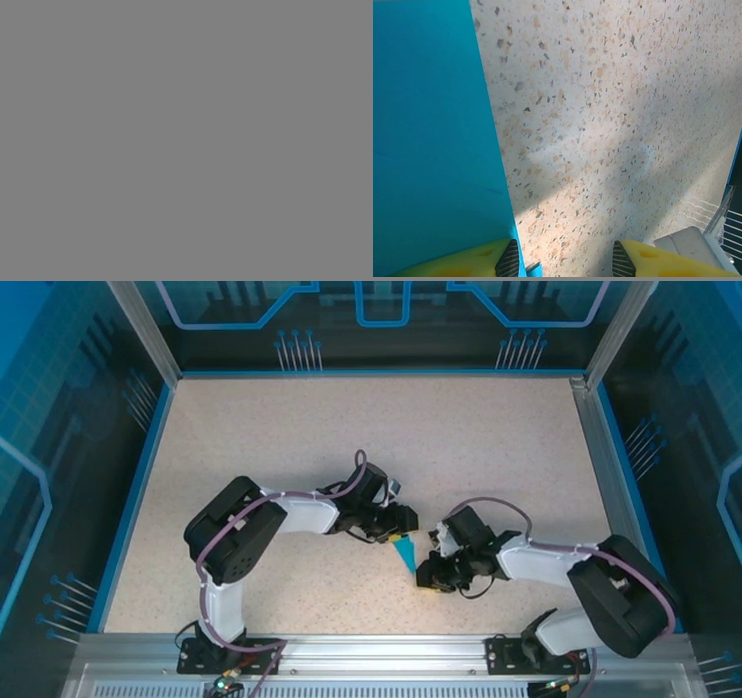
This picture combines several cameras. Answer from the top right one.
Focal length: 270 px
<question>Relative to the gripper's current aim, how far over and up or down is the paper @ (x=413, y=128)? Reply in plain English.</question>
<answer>Lining up the fingers on the paper @ (x=413, y=128) means moving them 3.5 cm to the left and 5.1 cm up.</answer>
